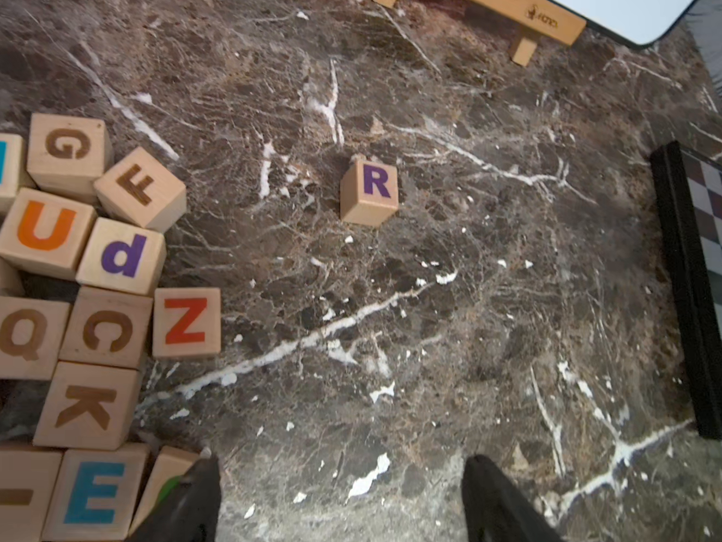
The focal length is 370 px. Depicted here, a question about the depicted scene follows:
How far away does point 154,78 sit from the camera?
0.22 metres

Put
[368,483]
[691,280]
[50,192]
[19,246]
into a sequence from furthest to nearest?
[691,280] > [368,483] > [50,192] > [19,246]

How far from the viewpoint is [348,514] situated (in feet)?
0.67

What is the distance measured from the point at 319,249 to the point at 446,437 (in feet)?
0.46

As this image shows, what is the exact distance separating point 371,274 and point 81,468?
17.6 cm

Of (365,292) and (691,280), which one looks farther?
(691,280)

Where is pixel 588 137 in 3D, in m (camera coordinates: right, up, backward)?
(0.238, 0.132, -0.403)

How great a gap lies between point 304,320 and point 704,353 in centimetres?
36.8

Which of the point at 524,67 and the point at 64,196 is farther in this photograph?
the point at 524,67

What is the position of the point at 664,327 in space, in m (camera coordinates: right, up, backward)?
(0.285, -0.050, -0.369)

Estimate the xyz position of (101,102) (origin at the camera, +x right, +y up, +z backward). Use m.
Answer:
(-0.152, 0.092, -0.202)

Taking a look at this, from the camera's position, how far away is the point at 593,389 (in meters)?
0.31

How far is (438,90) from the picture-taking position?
0.33 metres

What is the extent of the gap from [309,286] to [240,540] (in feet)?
0.42

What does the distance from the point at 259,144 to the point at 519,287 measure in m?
0.22

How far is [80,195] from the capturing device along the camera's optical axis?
6.95 inches

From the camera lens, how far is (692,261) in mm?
378

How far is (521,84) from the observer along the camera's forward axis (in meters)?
0.38

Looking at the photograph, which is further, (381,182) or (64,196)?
(381,182)

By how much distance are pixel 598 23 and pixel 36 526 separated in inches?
20.59

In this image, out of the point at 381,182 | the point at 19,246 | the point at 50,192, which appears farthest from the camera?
the point at 381,182

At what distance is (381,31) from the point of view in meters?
0.32

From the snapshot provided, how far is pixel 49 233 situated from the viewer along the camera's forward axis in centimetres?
15.1
